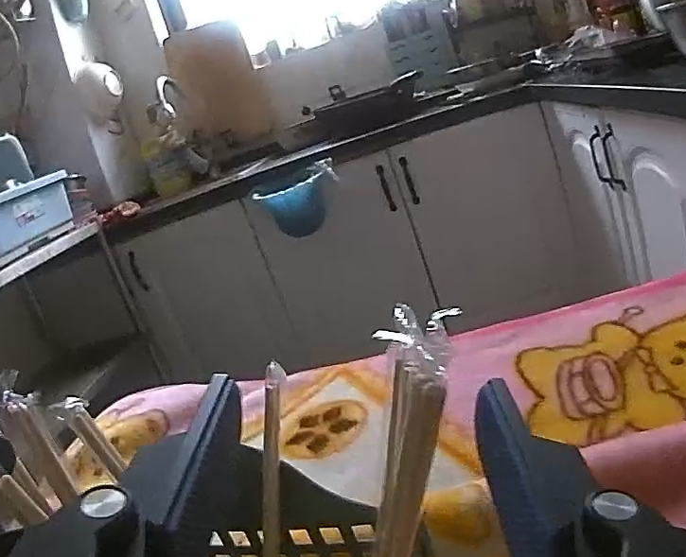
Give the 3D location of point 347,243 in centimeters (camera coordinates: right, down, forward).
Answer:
(1.2, -9.2, 153.5)

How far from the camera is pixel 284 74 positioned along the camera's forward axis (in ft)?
6.496

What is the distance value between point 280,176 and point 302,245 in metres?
0.194

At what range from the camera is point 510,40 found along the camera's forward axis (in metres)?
1.735

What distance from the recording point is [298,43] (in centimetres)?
197.0

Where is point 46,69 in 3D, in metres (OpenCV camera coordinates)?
(-1.023, -0.703, 1.718)

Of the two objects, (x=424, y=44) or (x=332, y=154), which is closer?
(x=332, y=154)

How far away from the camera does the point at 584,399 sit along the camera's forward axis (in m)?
0.417

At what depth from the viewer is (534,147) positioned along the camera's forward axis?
1.397 meters

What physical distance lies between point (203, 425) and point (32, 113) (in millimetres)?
2048

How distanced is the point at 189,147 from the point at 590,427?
68.41 inches

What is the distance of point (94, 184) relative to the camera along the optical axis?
1.829m

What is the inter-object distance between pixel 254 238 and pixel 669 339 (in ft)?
4.096

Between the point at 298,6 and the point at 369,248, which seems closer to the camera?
the point at 369,248

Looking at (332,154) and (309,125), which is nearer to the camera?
(332,154)

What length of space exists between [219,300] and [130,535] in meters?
1.590

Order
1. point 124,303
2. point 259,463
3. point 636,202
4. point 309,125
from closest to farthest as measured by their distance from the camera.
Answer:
1. point 259,463
2. point 636,202
3. point 124,303
4. point 309,125

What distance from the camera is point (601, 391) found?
0.416m

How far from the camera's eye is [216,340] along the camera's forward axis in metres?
1.674

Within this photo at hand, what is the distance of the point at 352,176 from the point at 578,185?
0.570 m

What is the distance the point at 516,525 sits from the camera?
8.3 centimetres

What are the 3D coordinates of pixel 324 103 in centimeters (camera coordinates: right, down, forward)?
(-6.8, -61.4, 198.2)

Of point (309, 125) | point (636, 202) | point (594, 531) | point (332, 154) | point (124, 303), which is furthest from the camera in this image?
point (309, 125)
